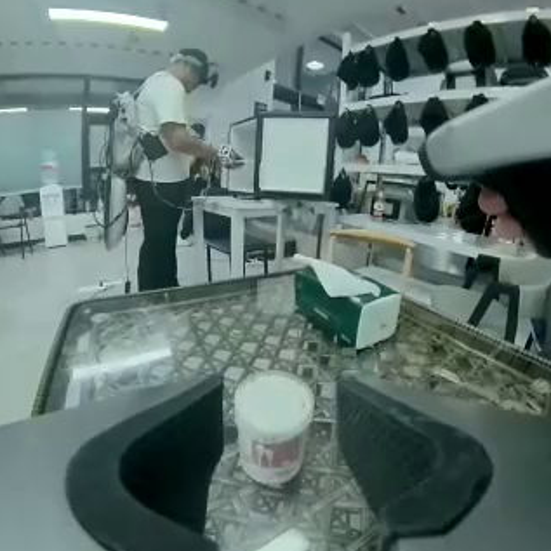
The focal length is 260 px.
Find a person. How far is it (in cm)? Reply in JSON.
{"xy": [162, 186], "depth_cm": 126.1}
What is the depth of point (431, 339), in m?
0.392
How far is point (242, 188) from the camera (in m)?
1.575
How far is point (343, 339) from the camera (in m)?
0.370
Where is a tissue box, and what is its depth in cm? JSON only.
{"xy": [348, 305], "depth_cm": 35.2}
